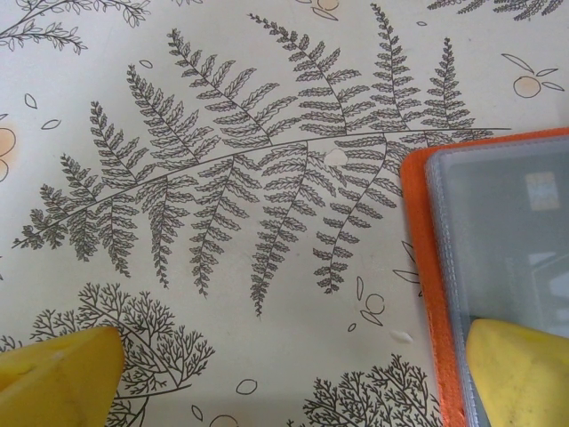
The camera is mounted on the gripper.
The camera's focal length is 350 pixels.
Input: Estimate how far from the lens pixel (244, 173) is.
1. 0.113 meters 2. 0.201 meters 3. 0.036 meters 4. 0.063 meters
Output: 1.
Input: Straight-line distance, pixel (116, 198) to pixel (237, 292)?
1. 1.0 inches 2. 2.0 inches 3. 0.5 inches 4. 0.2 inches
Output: 2.
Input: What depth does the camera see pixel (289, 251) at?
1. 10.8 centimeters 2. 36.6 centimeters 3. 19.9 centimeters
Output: 1.
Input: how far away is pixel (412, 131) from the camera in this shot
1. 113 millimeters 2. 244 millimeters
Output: 1.
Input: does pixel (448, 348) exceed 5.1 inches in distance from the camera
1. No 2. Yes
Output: 1.
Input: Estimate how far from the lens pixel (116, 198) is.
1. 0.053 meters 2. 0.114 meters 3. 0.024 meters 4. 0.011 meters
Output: 2.
